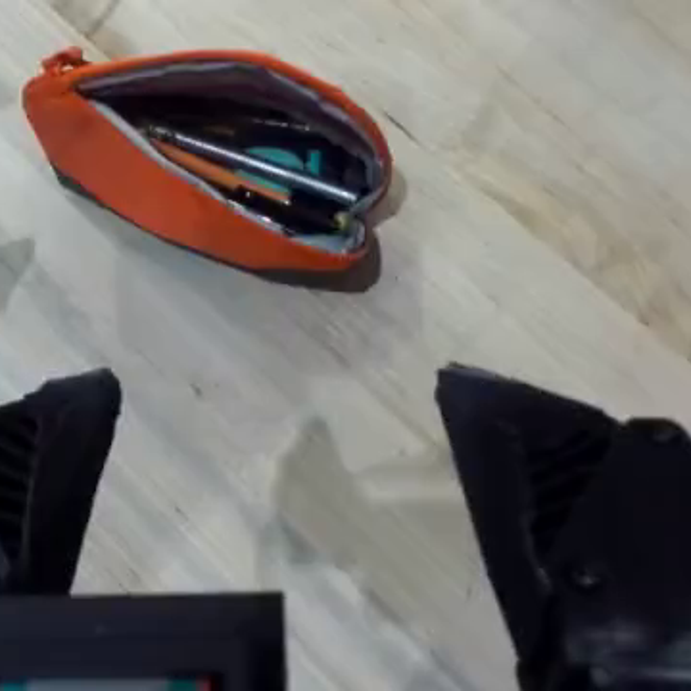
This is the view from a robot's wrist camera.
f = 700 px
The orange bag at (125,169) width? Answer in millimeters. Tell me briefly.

Side to side, the width of the orange bag at (125,169) is about 115 mm.

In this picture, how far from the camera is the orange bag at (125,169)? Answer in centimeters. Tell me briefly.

The camera sees the orange bag at (125,169) at a depth of 40.1 cm.

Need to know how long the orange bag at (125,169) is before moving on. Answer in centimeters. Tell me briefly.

The longest visible dimension of the orange bag at (125,169) is 21.3 cm.

